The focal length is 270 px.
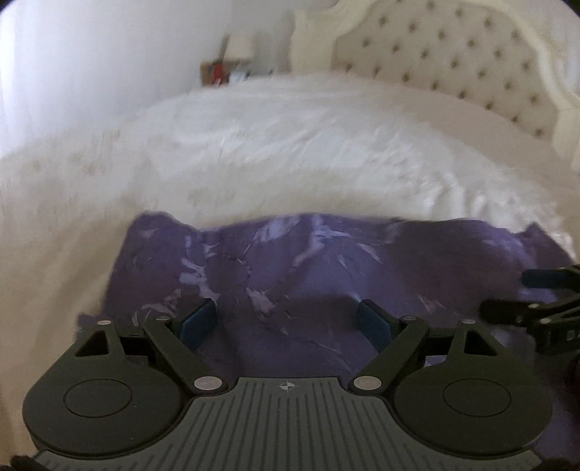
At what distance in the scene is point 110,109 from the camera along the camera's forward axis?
1015mm

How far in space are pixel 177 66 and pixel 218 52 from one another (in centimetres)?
31.8

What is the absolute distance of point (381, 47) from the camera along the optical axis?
101.5 cm

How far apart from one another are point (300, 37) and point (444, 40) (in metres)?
0.767

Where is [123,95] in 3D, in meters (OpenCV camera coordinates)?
(-0.804, -0.744, 1.035)

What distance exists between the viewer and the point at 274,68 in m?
1.419

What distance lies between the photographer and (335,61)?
117.5 cm

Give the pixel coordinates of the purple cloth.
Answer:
(326, 268)

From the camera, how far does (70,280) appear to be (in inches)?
6.54

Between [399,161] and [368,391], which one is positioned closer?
[368,391]

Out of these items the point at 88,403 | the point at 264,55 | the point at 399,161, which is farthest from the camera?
the point at 264,55

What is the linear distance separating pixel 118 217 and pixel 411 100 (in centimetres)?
104.6

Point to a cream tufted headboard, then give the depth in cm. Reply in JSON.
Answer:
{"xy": [452, 54], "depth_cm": 84.9}

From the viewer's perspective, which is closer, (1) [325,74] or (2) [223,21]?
(1) [325,74]

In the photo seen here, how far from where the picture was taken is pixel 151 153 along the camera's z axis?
0.354 m

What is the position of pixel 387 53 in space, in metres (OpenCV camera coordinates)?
(0.502, -0.932, 1.019)

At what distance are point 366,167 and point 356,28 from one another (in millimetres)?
1180

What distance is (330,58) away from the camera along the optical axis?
117.8cm

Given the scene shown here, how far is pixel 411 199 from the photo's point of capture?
0.319 meters
